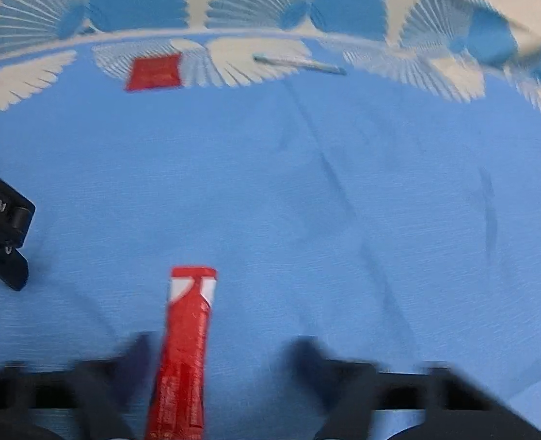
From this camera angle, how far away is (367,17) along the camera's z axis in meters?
0.477

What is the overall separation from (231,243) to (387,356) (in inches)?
3.97

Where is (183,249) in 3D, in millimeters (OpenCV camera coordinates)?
(-47, 15, 191)

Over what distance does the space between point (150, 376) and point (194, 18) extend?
44.4 centimetres

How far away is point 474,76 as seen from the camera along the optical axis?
480mm

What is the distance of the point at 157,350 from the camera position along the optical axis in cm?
14.7

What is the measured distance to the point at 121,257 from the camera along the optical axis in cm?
18.2

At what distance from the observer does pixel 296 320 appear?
0.547 ft

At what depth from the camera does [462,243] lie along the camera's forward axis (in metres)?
0.218

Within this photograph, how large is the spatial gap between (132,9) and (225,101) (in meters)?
0.230

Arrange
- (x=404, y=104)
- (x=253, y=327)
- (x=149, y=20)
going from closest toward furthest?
(x=253, y=327) < (x=404, y=104) < (x=149, y=20)

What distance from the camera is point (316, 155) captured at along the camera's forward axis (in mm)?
267

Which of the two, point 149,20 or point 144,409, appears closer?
point 144,409

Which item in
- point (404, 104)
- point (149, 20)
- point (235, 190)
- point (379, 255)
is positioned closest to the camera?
point (379, 255)

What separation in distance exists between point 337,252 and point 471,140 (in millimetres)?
235

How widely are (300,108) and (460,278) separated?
0.201 m

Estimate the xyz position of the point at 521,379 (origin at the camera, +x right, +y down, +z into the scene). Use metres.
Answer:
(0.142, 0.081, 0.149)

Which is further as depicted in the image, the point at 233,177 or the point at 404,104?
the point at 404,104

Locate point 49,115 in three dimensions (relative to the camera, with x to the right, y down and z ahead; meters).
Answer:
(-0.203, -0.104, 0.285)

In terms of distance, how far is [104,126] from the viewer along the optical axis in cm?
27.2

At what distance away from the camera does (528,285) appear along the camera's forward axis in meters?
0.199

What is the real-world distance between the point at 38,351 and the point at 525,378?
25.4 cm

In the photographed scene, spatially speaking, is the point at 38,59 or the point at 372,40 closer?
the point at 38,59
